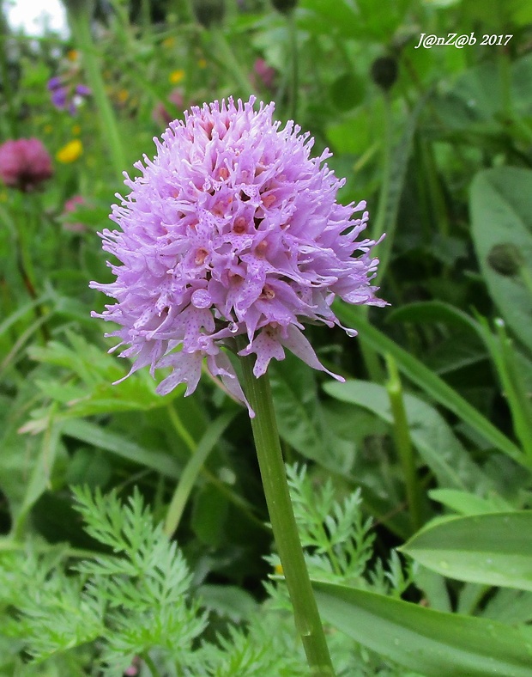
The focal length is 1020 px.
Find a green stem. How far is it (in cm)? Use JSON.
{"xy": [284, 521], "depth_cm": 14.6}
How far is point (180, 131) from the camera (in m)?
0.15
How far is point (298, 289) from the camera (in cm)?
14.8
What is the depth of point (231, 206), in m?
0.14
